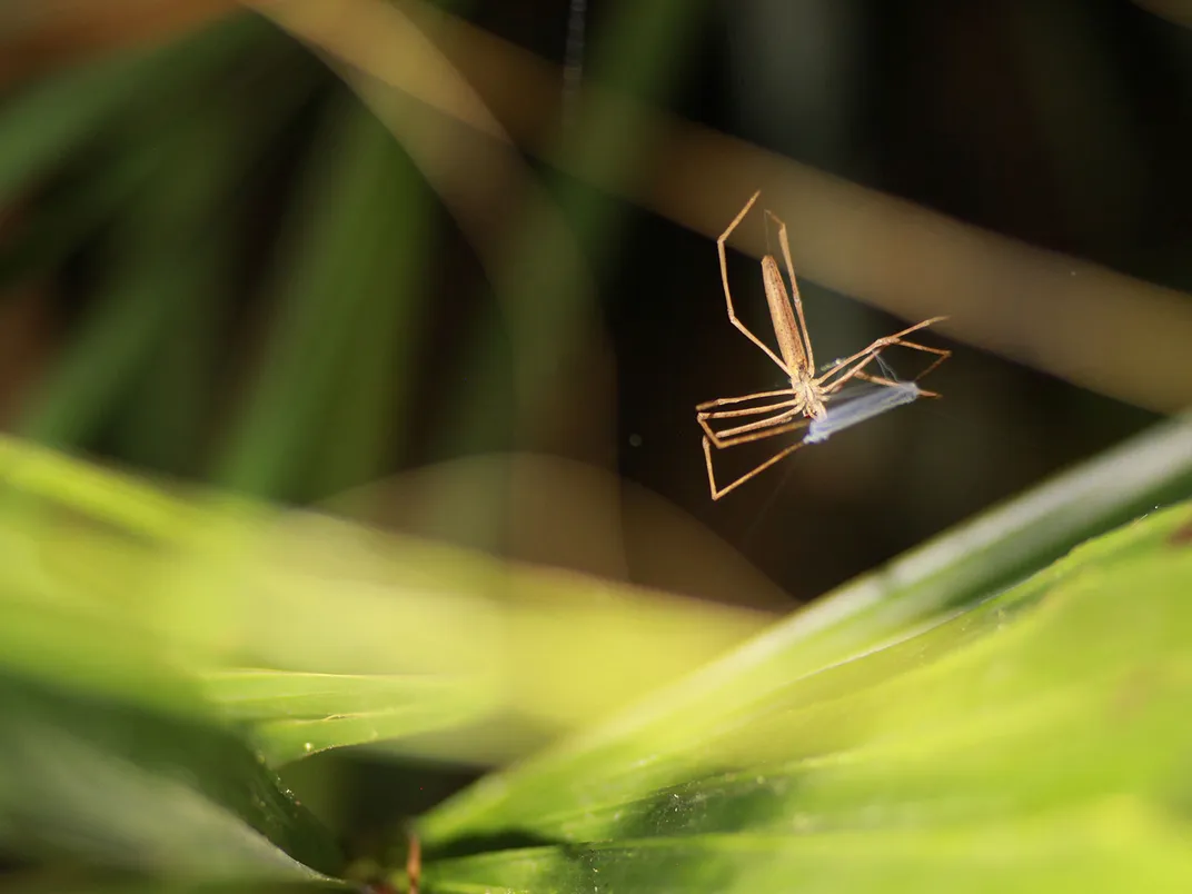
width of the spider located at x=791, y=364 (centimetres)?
3.2cm

